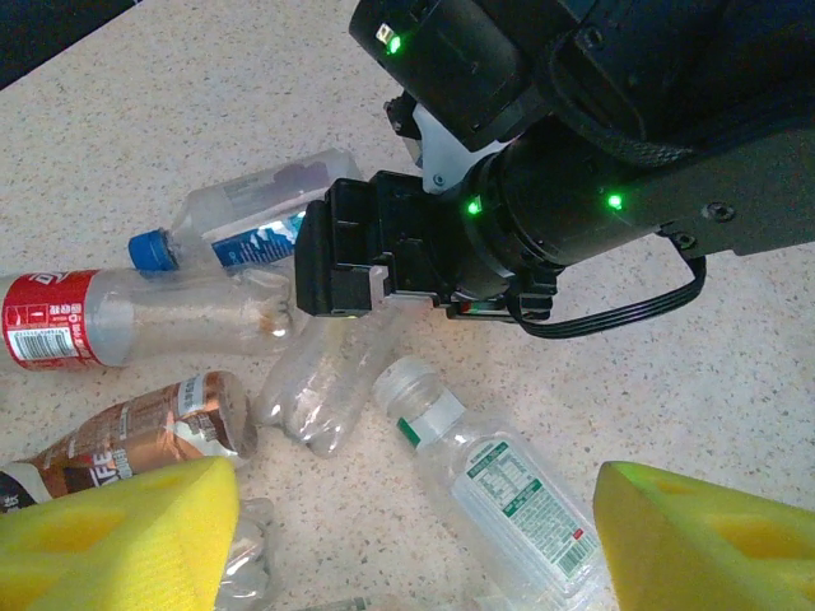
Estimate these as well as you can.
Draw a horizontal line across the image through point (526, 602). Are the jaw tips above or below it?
above
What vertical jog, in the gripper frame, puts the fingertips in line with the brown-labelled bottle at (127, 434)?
108 mm down
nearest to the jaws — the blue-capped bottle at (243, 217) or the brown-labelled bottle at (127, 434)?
the brown-labelled bottle
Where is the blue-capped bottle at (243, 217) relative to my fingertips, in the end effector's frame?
113 mm left / 23 mm down / 245 mm forward
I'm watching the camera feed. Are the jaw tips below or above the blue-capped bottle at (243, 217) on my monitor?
below
